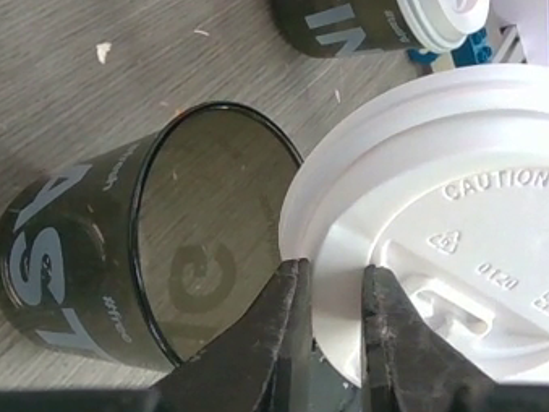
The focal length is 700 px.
I'd like the distance from the camera to the point at <109, 103>. Answer in meters. Use a full sentence. Answer: The point at <109, 103> lies at roughly 0.302 meters from the camera.
Please tell me the depth of the point at <180, 49> as seen from the camera. Answer in meters. Use a full sentence. Answer: The range from the camera to the point at <180, 49> is 0.340 meters.
So which is further, the point at <264, 210> or the point at <463, 234>? Use a full sentence. Answer: Seen from the camera, of the point at <264, 210> and the point at <463, 234> the further one is the point at <264, 210>.
Which sits further from the lens, the point at <51, 117> or the point at <355, 375>? Use a full sentence. Answer: Of the two, the point at <355, 375> and the point at <51, 117>, the farther is the point at <51, 117>.
So how far away from us is the point at <131, 200> in this picture? Answer in meters. Use a full sentence. Answer: Along the camera's viewing axis, the point at <131, 200> is 0.189 meters out.
Estimate the real-world distance between the point at <109, 103> and the point at <51, 117>. Answer in meters. Use a full sentence. Answer: As the crow flies, the point at <109, 103> to the point at <51, 117> is 0.030 meters.
How far is the point at <463, 234> away from the point at <180, 49>? Answer in meters. Use a full sentence. Answer: Between the point at <463, 234> and the point at <180, 49>, the distance is 0.230 meters.
